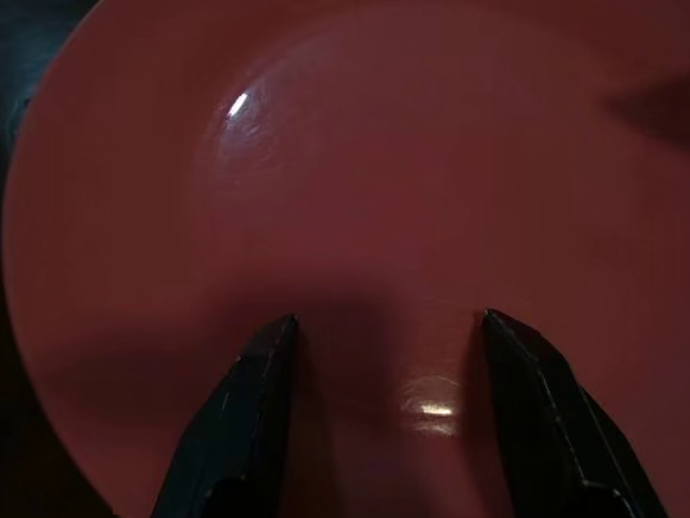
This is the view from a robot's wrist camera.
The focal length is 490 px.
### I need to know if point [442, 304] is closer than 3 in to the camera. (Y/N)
N.

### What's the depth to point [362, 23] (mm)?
The depth is 135 mm.

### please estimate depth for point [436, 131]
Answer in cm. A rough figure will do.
About 13 cm.

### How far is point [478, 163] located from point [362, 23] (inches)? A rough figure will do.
Roughly 2 in.

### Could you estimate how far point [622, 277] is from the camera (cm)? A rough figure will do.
Depth: 11 cm.

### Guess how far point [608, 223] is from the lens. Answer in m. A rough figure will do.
About 0.12 m from the camera.

